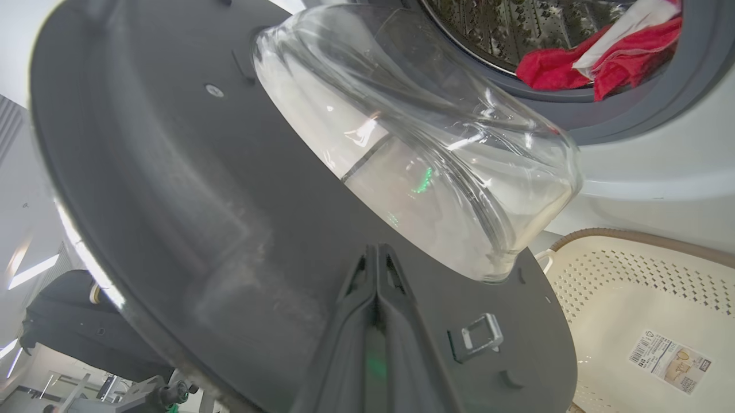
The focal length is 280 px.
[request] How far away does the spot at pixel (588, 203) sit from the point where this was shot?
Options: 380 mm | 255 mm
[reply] 380 mm
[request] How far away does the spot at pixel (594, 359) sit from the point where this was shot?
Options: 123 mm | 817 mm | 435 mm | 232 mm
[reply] 435 mm
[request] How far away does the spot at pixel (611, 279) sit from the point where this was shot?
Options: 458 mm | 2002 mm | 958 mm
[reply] 458 mm
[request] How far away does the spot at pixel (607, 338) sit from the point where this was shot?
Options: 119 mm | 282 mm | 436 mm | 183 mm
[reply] 436 mm
